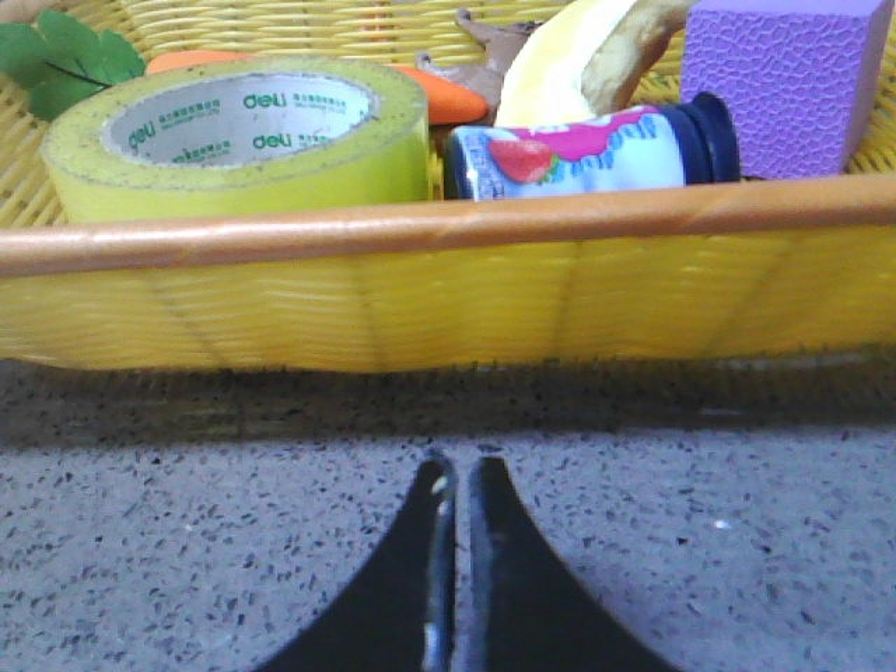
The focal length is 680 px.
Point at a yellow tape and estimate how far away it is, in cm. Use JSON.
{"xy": [282, 133], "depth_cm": 25.4}
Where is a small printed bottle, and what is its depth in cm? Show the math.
Position in the image: (648, 146)
Edge pixels: (445, 163), (735, 135)
Size in the image = √((735 − 445)² + (163 − 135)²) = 291 px
True size ≈ 8.4 cm
Distance = focal length × true size ÷ size in the image = 680 × 8.4 ÷ 291 = 19.6 cm
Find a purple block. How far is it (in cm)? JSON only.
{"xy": [791, 63], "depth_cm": 23.8}
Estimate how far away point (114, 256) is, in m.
0.133
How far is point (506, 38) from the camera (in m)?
0.324
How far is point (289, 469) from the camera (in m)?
0.175
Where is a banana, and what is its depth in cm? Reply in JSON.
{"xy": [577, 70], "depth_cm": 26.2}
